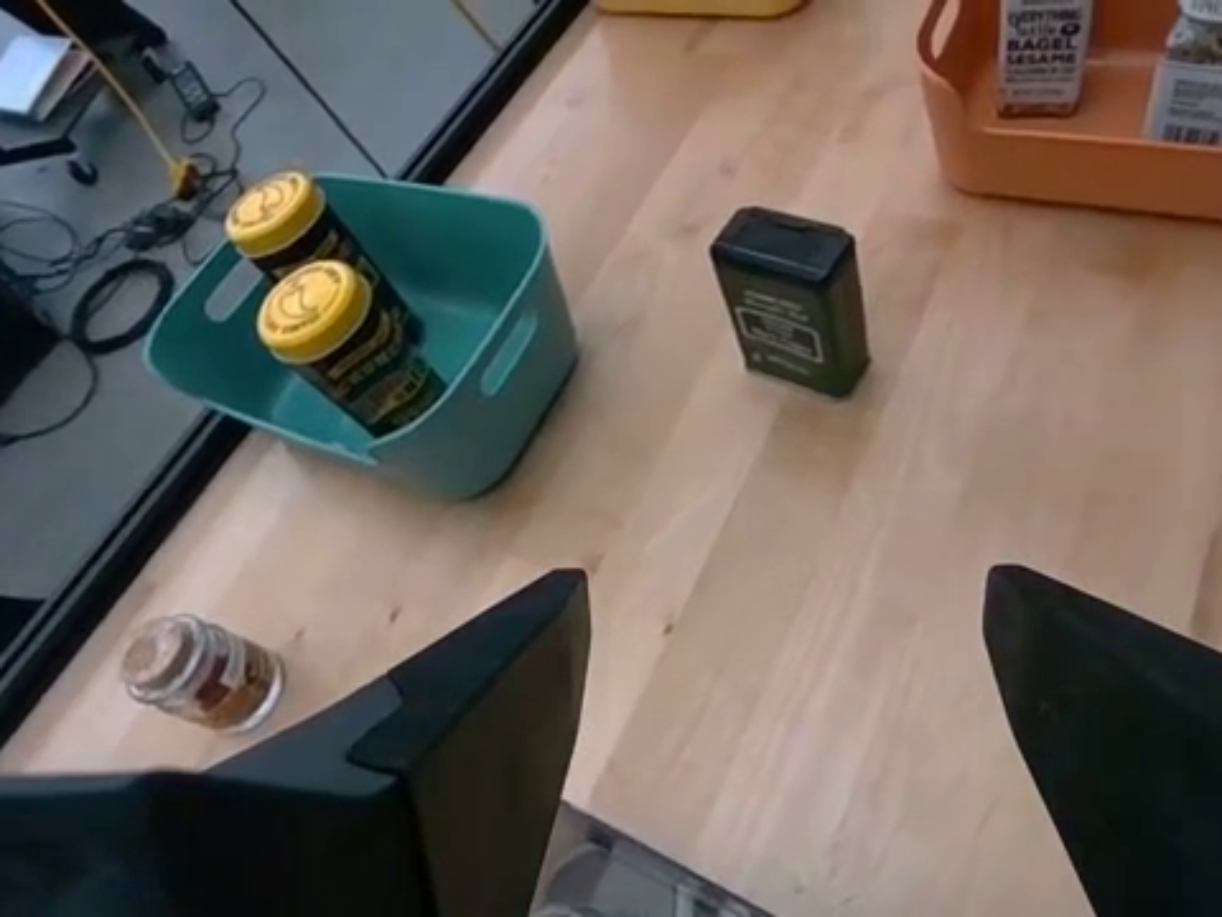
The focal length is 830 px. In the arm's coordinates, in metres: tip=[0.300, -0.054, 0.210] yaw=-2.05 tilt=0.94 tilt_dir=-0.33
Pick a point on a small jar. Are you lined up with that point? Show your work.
Small jar: pixel (197, 671)
Spot straight below the gripper: (850, 851)
Gap right in the picture ≈ -0.266 m
Gap up in the picture ≈ 0.072 m
Picture right, in the arm's axes = (cos(yaw), sin(yaw)) = (cos(-2.05), sin(-2.05)) = (-0.461, -0.887)
Picture up, in the arm's axes = (-sin(yaw), cos(yaw)) = (0.887, -0.461)
Move = gap right · picture right + gap up · picture up = -0.266 · (-0.461, -0.887) + 0.072 · (0.887, -0.461) = (0.186, 0.203) m
Target = tip + move = (0.300, -0.054) + (0.186, 0.203) = (0.486, 0.149) m
Length of the move = √(0.186² + 0.203²) = 0.275 m
Lined up (within 0.02 m)? 0.275 ≥ 0.02, so no
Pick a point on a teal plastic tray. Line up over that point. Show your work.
Teal plastic tray: pixel (456, 245)
Spot straight below the gripper: (850, 851)
Gap right in the picture ≈ -0.181 m
Gap up in the picture ≈ 0.301 m
Picture right, in the arm's axes = (cos(yaw), sin(yaw)) = (cos(-2.05), sin(-2.05)) = (-0.461, -0.887)
Picture up, in the arm's axes = (-sin(yaw), cos(yaw)) = (0.887, -0.461)
Move = gap right · picture right + gap up · picture up = -0.181 · (-0.461, -0.887) + 0.301 · (0.887, -0.461) = (0.350, 0.022) m
Target = tip + move = (0.300, -0.054) + (0.350, 0.022) = (0.650, -0.032) m
Length of the move = √(0.350² + 0.022²) = 0.351 m
Lined up to begin with (within 0.02 m)? 0.351 ≥ 0.02, so no
